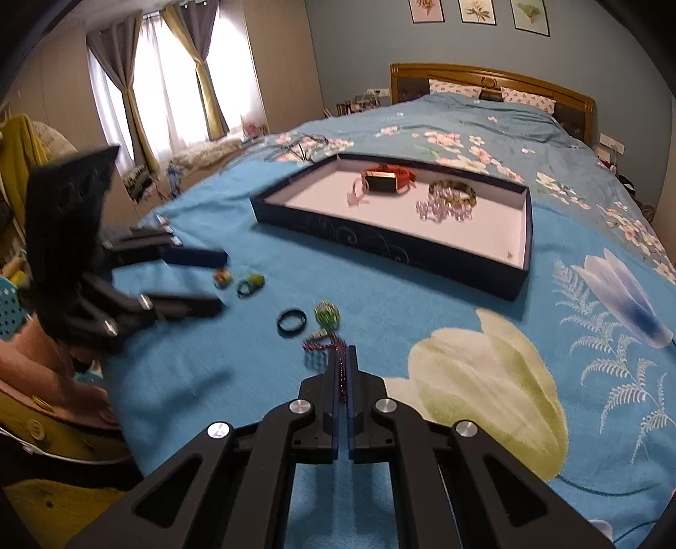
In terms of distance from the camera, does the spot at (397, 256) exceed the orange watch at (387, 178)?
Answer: no
